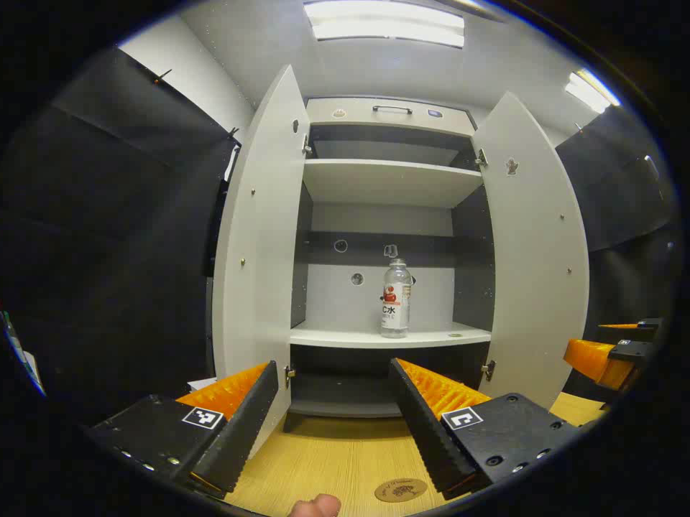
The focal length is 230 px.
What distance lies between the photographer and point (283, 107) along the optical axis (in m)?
0.303

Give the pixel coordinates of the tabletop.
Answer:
[336,459]

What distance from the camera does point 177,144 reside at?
2.071ft

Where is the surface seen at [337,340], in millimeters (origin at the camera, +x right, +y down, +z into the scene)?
(-13, 178, 413)

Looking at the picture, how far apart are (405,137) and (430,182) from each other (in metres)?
0.170

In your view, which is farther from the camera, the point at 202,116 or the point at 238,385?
the point at 202,116

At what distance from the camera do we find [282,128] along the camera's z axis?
318 mm

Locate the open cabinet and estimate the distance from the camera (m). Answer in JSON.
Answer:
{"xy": [390, 115], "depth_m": 0.509}

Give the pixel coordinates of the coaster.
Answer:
[399, 489]

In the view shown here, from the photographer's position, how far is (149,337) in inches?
21.43

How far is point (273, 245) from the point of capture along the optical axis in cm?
33.3

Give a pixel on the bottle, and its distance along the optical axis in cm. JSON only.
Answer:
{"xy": [395, 299], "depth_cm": 46.9}

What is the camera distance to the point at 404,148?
608 mm

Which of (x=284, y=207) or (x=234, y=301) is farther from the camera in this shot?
(x=284, y=207)

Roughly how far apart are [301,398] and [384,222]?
23.87 inches

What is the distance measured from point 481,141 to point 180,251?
1093mm

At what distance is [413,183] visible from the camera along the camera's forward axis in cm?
56.3

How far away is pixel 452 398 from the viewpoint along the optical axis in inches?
3.34

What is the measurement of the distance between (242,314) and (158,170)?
802mm

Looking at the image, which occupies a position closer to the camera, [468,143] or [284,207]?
[284,207]

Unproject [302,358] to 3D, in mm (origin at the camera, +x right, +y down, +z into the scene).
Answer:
(-113, 307, 559)
